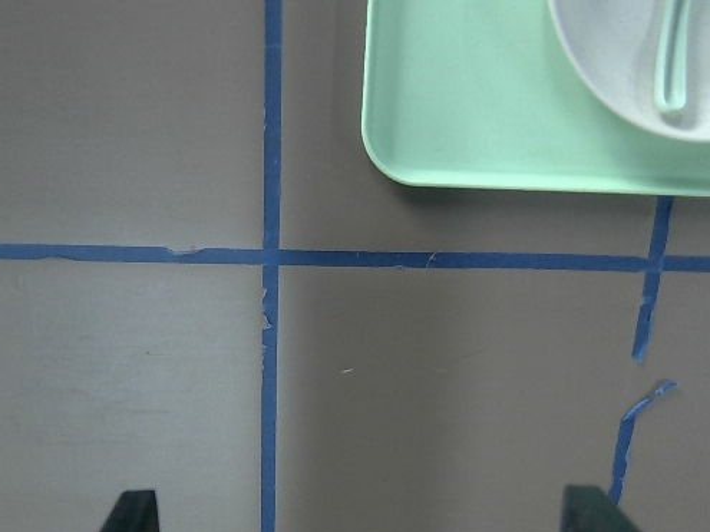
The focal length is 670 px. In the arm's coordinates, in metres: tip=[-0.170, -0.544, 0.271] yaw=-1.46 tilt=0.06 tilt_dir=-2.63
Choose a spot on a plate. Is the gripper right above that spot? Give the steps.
Plate: pixel (623, 59)
Spot straight below the gripper: (328, 294)
Error right in the image: about 0.170 m
Error up in the image: about 0.135 m
Image right, in the arm's axes = (cos(yaw), sin(yaw)) = (cos(-1.46), sin(-1.46)) = (0.111, -0.994)
Image up, in the arm's axes = (-sin(yaw), cos(yaw)) = (0.994, 0.111)
Move = error right * image right + error up * image up = 0.170 * (0.111, -0.994) + 0.135 * (0.994, 0.111) = (0.153, -0.154) m
Goal = tip + move = (-0.170, -0.544) + (0.153, -0.154) = (-0.017, -0.698) m
Length of the move = sqrt(0.153^2 + (-0.154)^2) = 0.217 m
Lined up (within 0.02 m)? 0.217 >= 0.02, so no
